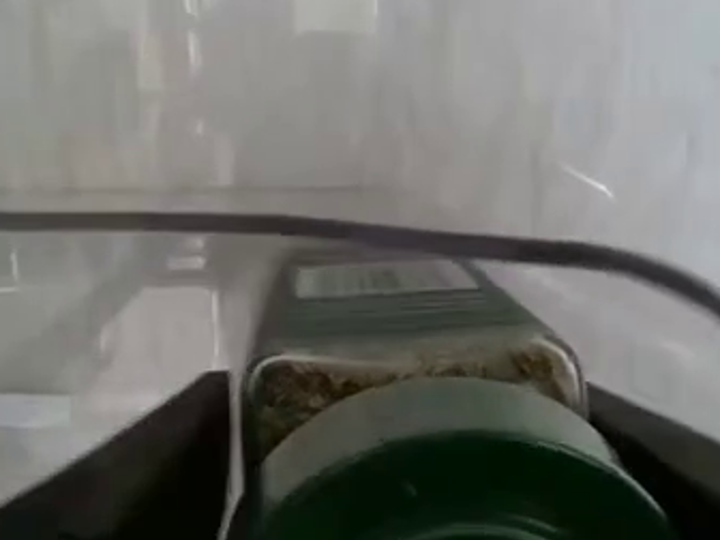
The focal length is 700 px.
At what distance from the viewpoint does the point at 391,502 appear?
2.58 inches

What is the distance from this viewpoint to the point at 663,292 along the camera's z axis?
181 mm

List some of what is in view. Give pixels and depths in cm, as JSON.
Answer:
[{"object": "green-capped jar", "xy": [433, 461], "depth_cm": 6.6}]

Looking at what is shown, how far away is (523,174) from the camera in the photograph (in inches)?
6.77

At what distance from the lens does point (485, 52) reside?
16.5cm

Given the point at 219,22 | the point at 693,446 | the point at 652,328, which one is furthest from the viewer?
the point at 652,328

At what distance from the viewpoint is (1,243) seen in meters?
0.168

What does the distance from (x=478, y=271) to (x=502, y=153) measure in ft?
0.096

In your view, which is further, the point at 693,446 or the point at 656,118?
the point at 656,118

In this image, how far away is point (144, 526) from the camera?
0.210 feet

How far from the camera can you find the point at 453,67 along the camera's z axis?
0.542 feet

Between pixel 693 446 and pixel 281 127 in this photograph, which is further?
pixel 281 127

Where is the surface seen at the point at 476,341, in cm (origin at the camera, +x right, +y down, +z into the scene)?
(1.5, 1.0, 9.3)

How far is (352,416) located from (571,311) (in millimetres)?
120

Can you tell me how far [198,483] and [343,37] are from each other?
115 mm

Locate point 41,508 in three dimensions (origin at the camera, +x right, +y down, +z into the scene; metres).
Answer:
(-0.029, 0.022, 0.062)

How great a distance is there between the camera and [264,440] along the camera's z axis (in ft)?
0.288
